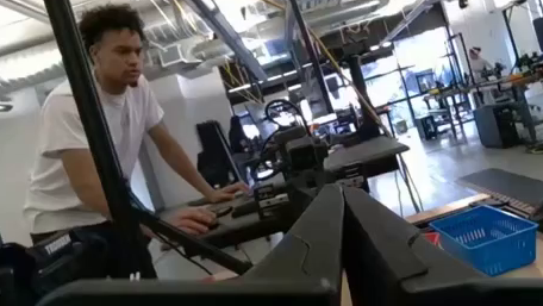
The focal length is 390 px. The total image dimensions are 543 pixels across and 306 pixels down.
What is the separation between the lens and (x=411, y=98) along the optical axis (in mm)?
4962

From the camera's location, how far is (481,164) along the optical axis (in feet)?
12.818

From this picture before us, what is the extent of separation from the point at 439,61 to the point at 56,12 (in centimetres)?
495.6

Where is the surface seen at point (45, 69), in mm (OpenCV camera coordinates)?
(-2213, -829, 3983)

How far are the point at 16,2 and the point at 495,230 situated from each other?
12.170 ft

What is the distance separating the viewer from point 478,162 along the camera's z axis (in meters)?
4.045

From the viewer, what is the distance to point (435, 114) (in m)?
4.912

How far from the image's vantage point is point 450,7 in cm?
466.9

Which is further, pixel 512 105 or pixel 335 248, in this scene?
pixel 512 105

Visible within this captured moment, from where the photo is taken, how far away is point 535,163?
11.266 feet

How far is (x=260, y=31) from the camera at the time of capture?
4.581 metres

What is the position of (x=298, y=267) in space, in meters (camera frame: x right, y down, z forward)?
(0.004, 0.018, 0.062)

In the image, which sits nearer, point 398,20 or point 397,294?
point 397,294

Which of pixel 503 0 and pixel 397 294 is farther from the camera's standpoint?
pixel 503 0

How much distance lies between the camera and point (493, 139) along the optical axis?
4356 millimetres

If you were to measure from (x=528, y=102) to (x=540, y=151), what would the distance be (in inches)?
21.79

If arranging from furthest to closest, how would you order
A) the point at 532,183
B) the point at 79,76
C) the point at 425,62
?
the point at 425,62 > the point at 532,183 > the point at 79,76

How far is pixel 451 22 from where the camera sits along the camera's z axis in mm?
4669

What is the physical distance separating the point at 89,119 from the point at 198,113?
4293 mm

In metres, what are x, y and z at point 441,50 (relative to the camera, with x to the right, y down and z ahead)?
(2.226, -1.342, 4.812)

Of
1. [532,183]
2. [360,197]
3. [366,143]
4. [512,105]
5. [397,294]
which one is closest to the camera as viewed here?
[397,294]

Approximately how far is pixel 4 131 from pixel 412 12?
4848 millimetres

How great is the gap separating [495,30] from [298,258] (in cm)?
548.5
